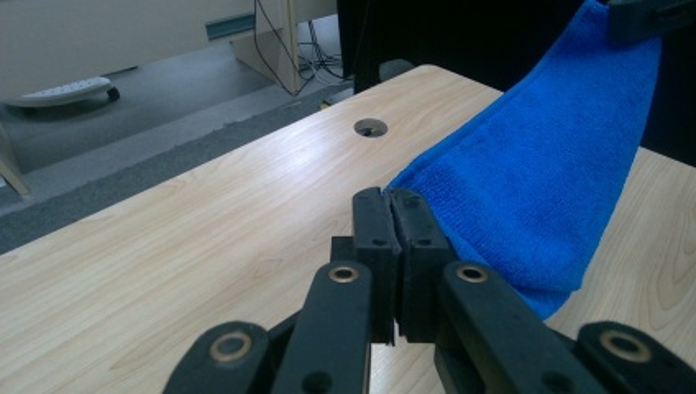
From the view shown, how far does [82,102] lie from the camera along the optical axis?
64.72 inches

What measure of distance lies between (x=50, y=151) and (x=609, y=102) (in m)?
1.772

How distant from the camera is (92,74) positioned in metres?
1.195

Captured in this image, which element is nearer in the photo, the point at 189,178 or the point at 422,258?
the point at 422,258

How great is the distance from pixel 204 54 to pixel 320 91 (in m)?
0.803

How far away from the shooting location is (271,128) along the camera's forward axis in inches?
60.37

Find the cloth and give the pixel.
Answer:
(542,179)

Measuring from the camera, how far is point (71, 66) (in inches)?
45.01

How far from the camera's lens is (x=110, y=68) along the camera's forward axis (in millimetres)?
1219

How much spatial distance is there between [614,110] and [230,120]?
154.1cm

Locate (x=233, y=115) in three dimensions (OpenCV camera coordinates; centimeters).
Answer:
(-51.6, -36.7, 160.1)

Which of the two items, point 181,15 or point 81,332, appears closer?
point 81,332

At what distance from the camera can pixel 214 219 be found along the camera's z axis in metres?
0.384

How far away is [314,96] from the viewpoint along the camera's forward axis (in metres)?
1.757

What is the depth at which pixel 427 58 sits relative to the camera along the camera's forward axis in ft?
4.876

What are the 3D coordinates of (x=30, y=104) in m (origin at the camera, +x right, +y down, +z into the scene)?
(-1.318, -0.385, 1.464)

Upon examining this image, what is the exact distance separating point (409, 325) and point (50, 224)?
4.661 ft

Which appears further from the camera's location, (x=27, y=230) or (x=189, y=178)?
(x=27, y=230)
